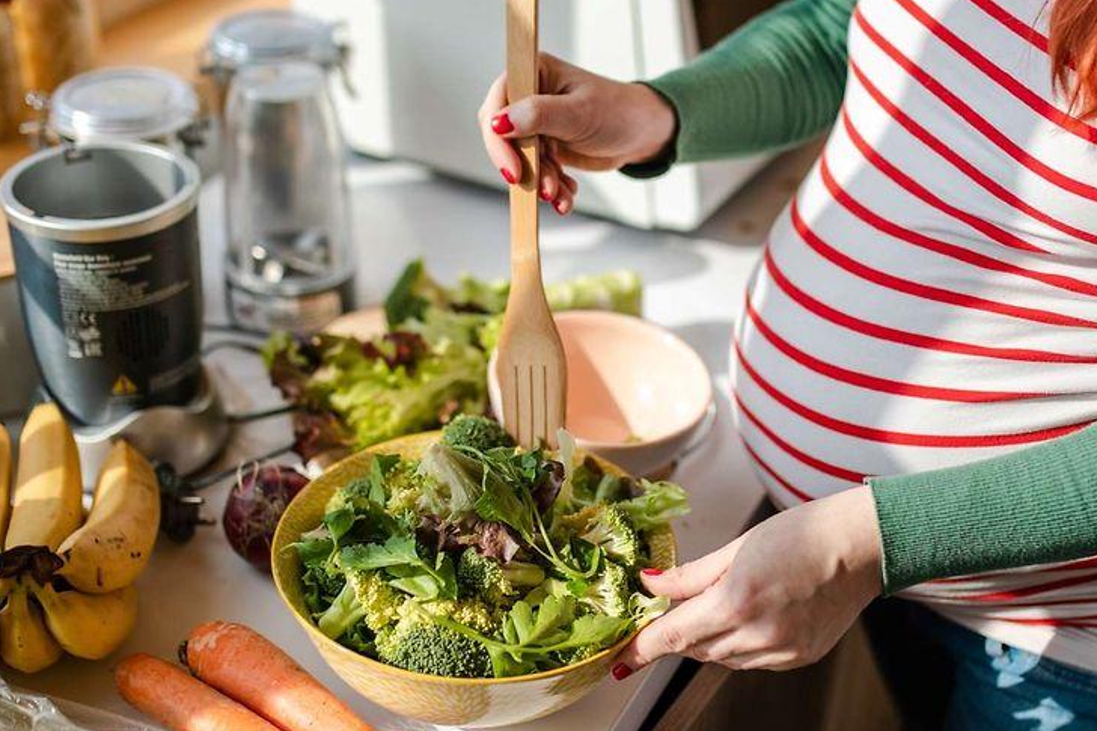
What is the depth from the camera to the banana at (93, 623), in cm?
91.4
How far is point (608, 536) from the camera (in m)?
0.91
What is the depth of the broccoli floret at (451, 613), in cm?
85.2
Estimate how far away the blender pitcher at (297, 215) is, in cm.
131.8
